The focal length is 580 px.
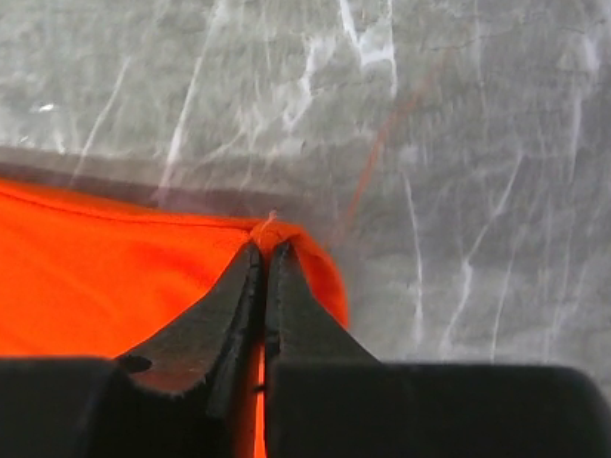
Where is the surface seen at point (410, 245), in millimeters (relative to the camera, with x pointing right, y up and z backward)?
(31, -5, -176)

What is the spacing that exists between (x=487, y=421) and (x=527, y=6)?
0.141m

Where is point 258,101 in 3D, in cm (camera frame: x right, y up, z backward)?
(-1.3, 3.4, -15.4)

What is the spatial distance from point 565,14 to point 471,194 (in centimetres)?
5.4

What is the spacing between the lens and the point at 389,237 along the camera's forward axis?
17.4 cm

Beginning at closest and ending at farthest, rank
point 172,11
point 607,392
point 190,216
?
1. point 172,11
2. point 190,216
3. point 607,392

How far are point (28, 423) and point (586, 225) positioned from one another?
0.175m

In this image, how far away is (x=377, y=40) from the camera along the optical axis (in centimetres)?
14.9

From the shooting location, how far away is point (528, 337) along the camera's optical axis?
0.634 feet

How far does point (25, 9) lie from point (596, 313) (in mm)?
190

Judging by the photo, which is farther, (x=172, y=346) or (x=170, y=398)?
(x=172, y=346)

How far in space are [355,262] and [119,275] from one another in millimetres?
71

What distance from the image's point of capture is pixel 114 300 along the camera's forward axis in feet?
0.583

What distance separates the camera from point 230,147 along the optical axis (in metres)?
0.159

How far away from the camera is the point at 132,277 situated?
0.174m

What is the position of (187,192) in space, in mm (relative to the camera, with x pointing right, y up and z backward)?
(-34, 10, -164)

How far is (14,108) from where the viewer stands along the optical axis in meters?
0.151

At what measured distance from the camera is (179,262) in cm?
17.2

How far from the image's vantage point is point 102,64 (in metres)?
0.147

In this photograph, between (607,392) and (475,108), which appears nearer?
(475,108)

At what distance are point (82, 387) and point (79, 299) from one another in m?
0.155

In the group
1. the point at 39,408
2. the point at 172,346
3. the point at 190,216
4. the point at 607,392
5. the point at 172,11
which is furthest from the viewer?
the point at 607,392
